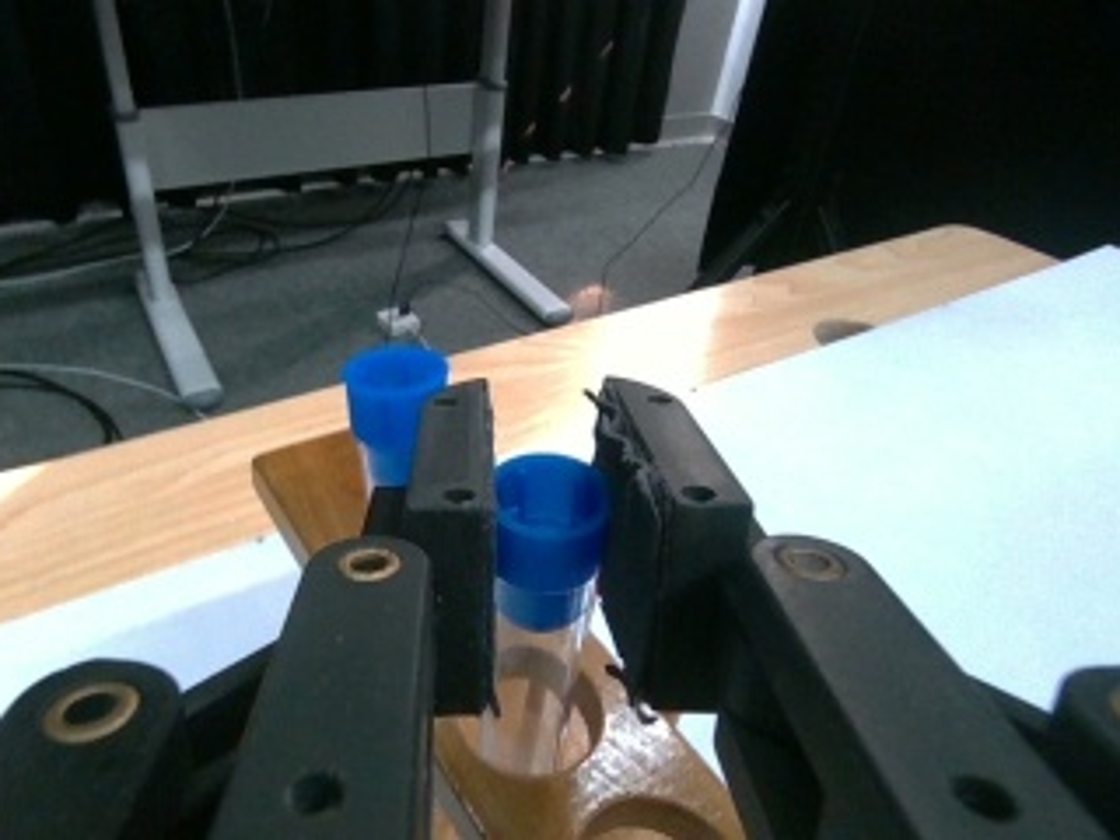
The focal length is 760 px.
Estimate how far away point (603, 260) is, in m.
1.90
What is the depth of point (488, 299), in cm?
170.1
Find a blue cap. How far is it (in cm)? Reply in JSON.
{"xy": [547, 484], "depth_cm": 9.2}
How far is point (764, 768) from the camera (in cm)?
7.0
